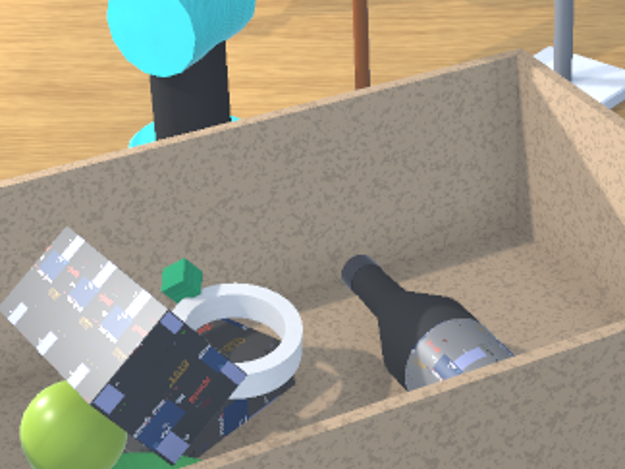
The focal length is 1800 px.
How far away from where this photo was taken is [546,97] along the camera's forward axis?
1492 millimetres

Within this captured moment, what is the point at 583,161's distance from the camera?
57.65 inches

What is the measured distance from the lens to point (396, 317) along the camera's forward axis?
4.478 ft

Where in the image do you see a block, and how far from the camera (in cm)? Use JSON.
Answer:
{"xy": [182, 280], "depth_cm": 136.8}

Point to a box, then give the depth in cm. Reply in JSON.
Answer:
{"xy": [120, 346], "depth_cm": 107.8}

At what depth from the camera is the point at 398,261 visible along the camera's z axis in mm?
1560

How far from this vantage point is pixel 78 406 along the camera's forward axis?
119.6cm

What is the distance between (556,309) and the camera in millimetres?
1484

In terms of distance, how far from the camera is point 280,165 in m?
1.46

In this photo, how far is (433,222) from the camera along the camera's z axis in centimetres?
156.1
